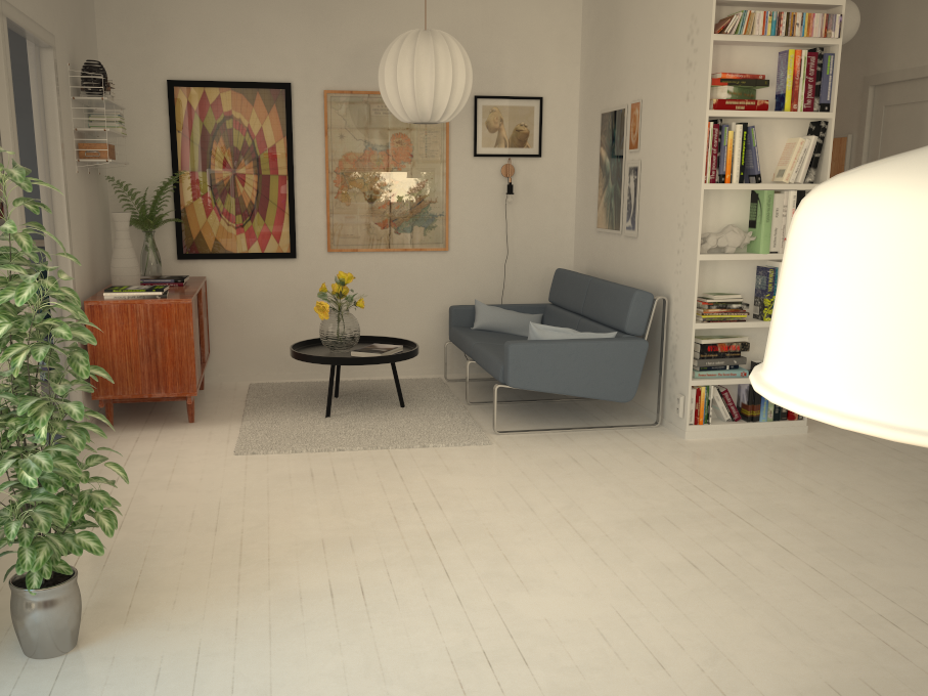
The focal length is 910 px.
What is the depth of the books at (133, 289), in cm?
492.4
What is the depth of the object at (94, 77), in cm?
488.2
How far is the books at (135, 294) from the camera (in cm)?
493.1
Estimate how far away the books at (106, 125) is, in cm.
536.3
